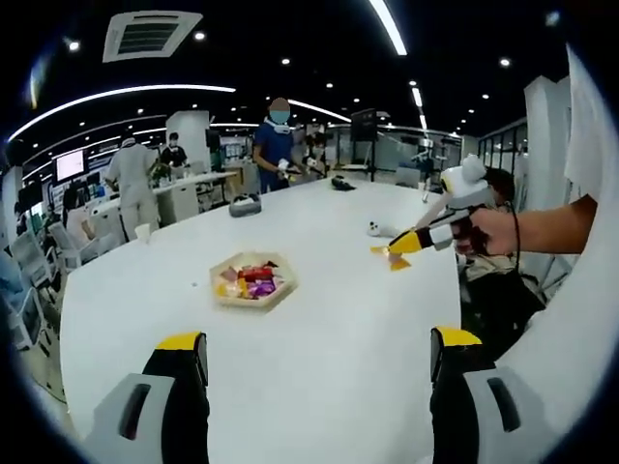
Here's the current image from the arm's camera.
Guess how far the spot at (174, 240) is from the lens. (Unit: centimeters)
69.2

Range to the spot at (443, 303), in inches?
15.4

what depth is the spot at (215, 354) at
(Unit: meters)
0.278

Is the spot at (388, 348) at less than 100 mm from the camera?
No.

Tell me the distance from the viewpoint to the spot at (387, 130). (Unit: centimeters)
554.9

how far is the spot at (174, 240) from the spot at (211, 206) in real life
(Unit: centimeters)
358.4

